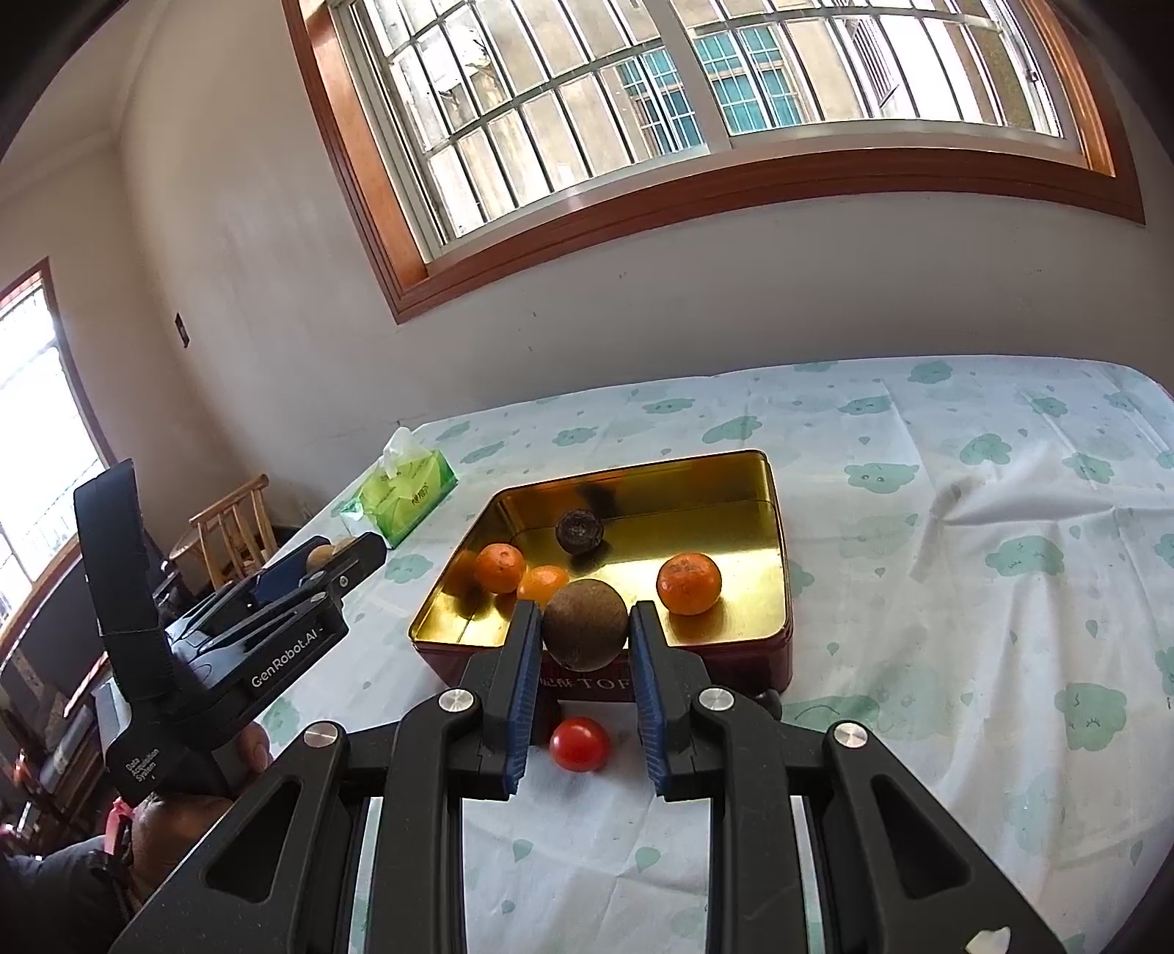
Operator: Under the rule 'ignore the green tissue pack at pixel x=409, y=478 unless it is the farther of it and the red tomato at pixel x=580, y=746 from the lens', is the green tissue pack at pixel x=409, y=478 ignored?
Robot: no
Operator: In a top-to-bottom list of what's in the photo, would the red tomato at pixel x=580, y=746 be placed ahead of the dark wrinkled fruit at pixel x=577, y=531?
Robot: no
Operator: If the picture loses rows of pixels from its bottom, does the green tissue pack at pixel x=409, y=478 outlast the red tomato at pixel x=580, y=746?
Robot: yes
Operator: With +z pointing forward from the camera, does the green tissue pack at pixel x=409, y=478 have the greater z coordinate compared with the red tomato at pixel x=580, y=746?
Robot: yes
